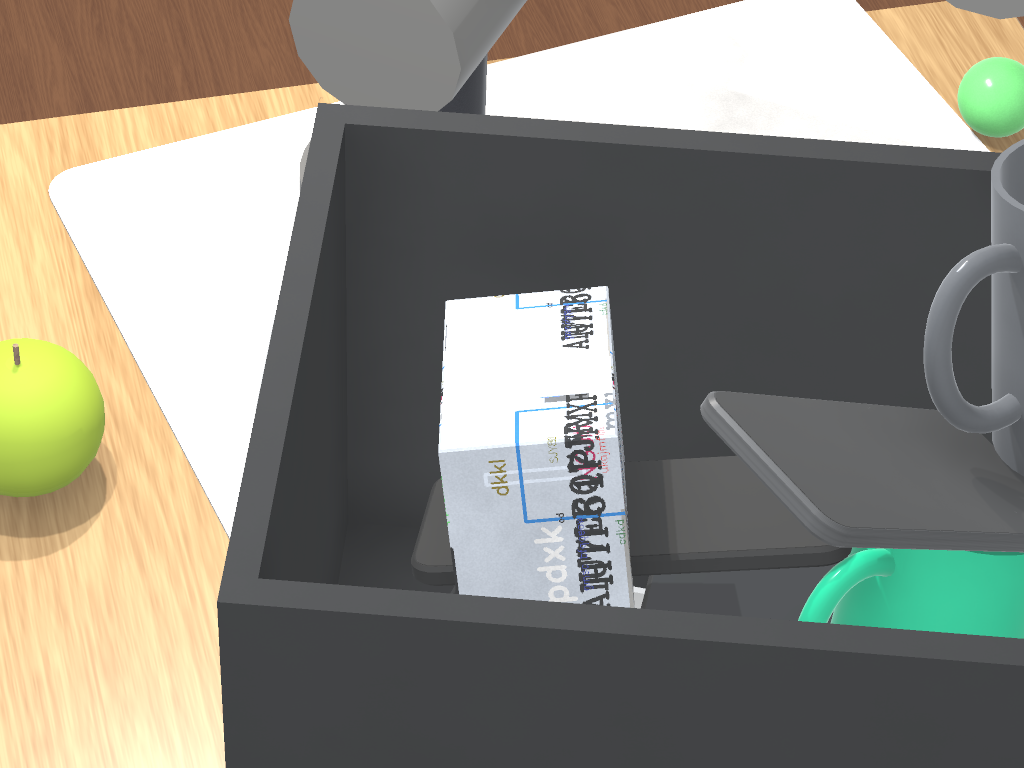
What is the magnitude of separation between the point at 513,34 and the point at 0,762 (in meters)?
1.853

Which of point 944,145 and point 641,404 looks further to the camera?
point 944,145

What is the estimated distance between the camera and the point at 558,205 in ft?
3.778

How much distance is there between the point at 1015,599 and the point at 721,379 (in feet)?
0.590

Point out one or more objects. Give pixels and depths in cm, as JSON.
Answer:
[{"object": "box", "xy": [534, 449], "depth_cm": 103.2}, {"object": "ball", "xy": [993, 97], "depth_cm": 146.7}]

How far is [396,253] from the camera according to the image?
3.854ft

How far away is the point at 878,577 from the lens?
1.087 meters

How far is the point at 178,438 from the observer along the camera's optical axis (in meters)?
1.319

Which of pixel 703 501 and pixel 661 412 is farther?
pixel 661 412

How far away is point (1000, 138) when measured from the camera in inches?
58.92

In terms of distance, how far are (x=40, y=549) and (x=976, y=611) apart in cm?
41.6

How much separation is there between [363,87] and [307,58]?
2.9 cm

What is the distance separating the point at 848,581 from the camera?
106.6 centimetres

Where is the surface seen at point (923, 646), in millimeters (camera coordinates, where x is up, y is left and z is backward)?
(-83, -131, -948)

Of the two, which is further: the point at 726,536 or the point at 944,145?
the point at 944,145

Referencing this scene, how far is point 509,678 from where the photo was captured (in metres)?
0.966

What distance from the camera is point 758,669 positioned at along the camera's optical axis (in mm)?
954

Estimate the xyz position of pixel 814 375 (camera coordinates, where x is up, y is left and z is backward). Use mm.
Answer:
(3, -122, -1202)
